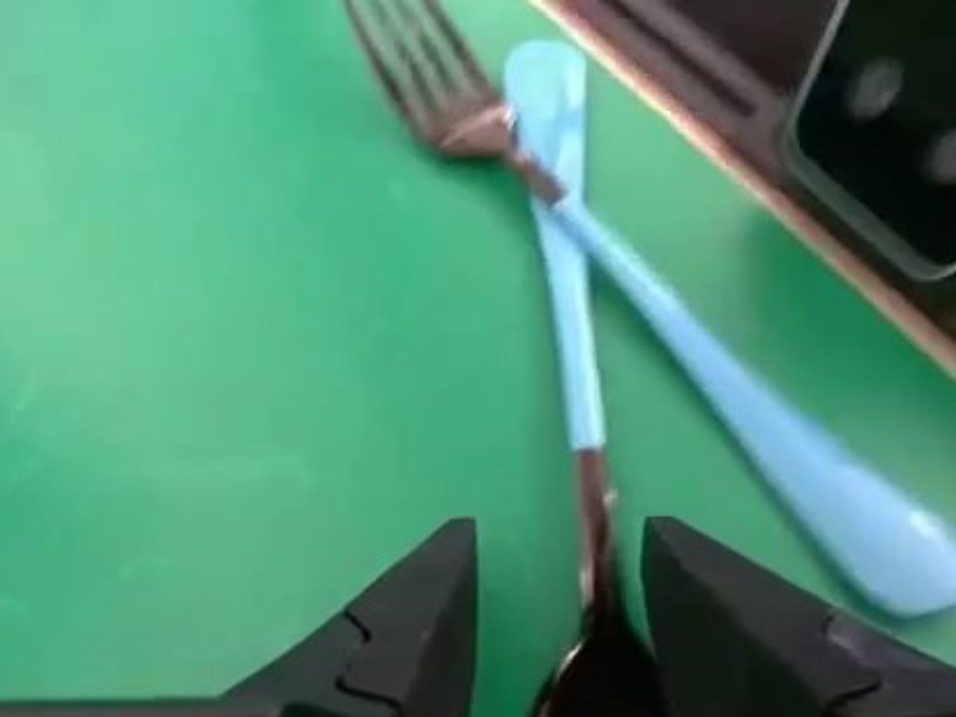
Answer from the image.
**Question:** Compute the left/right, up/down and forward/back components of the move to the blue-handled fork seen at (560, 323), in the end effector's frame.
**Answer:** right by 0.1 cm, up by 2.8 cm, forward by 2.5 cm

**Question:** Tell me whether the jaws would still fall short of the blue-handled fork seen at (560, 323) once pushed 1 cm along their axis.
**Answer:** yes

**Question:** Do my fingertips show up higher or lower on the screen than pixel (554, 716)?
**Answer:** higher

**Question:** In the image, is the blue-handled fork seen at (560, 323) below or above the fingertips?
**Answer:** above

